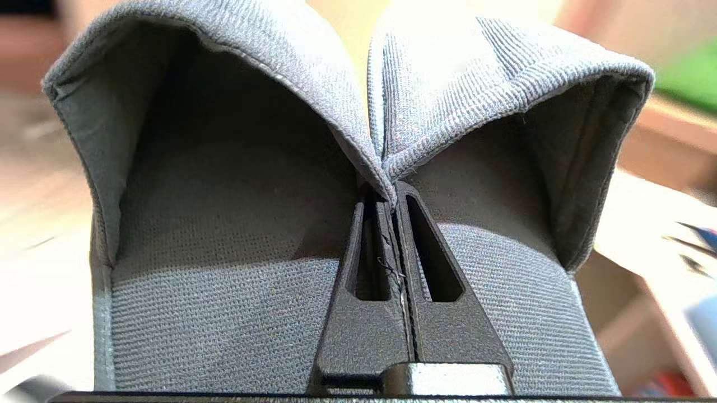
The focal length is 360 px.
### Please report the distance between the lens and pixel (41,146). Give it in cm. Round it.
119 cm

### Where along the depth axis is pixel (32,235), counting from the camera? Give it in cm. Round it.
95 cm

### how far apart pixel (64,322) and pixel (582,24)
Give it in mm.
1528 mm

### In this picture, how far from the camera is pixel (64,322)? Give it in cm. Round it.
80 cm

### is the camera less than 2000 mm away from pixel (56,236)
yes

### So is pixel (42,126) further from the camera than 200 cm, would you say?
no

